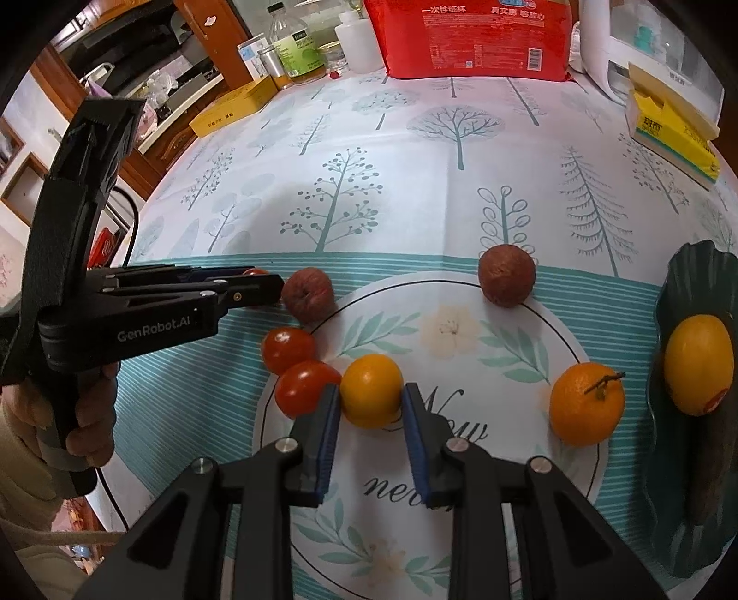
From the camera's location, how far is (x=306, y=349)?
0.486 ft

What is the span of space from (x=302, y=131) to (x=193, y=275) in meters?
0.24

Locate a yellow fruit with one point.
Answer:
(699,358)

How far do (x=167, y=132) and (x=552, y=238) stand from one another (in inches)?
59.46

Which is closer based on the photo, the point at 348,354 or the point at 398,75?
the point at 348,354

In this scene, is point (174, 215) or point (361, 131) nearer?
point (361, 131)

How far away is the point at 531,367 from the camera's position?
0.13m

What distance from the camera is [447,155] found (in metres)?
0.20

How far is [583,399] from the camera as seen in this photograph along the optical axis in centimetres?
8.8

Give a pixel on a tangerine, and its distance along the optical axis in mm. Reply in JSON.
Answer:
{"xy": [587, 403], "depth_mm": 86}

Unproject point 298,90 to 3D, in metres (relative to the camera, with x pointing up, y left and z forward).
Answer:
(0.413, 0.131, 0.377)

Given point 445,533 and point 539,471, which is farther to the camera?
point 445,533

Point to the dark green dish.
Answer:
(692, 277)

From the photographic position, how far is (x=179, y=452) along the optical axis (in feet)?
0.52

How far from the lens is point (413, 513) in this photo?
4.47 inches

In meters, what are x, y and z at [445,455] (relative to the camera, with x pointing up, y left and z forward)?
(-0.040, -0.022, 0.073)

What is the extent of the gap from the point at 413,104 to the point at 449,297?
25.1 cm

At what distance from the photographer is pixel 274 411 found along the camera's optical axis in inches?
6.04

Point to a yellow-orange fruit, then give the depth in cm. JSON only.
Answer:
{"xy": [371, 397], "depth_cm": 11.5}

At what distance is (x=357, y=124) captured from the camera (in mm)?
256

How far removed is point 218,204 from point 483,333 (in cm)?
29.3
